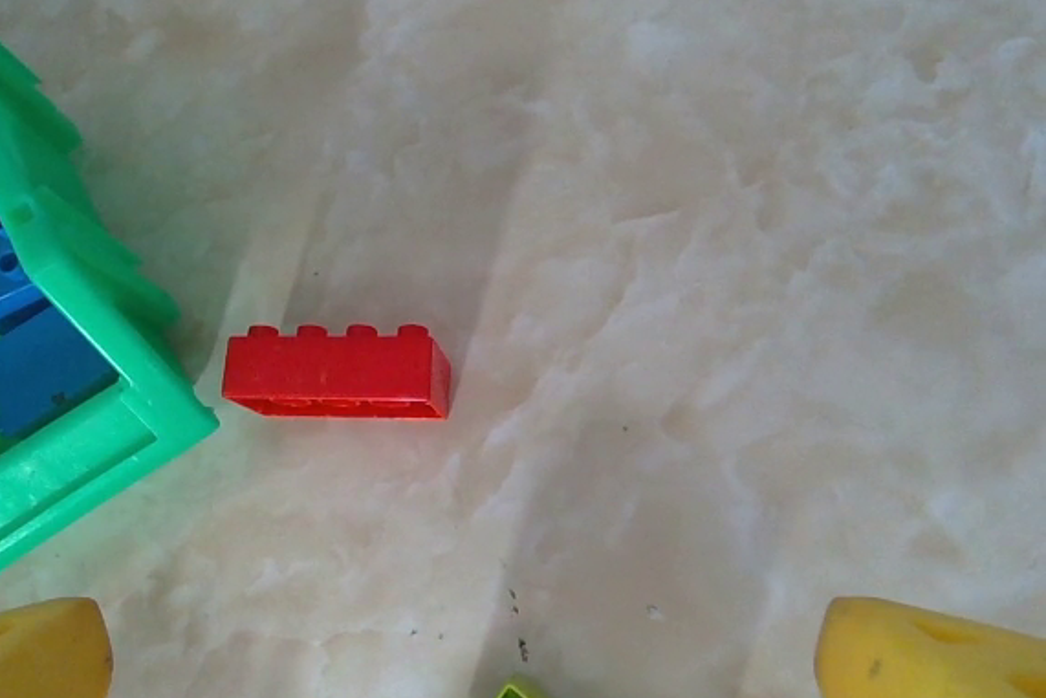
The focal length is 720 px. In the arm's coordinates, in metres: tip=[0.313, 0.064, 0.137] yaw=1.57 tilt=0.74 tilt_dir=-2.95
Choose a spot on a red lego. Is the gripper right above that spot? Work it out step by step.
Red lego: at (336, 372)
Where the gripper would land: (539, 595)
Offset right in the picture ≈ -0.054 m
Offset up in the picture ≈ 0.064 m
Picture right, in the arm's axes = (cos(yaw), sin(yaw)) = (cos(1.57), sin(1.57)) = (0.001, 1.000)
Picture up, in the arm's axes = (-sin(yaw), cos(yaw)) = (-1.000, 0.001)
Move = offset right × picture right + offset up × picture up = -0.054 × (0.001, 1.000) + 0.064 × (-1.000, 0.001) = (-0.064, -0.054) m
New position = tip + move = (0.313, 0.064) + (-0.064, -0.054) = (0.249, 0.010) m
Distance to move = √((-0.064)² + (-0.054)²) = 0.084 m
Lined up (within 0.02 m)? 0.084 ≥ 0.02, so no
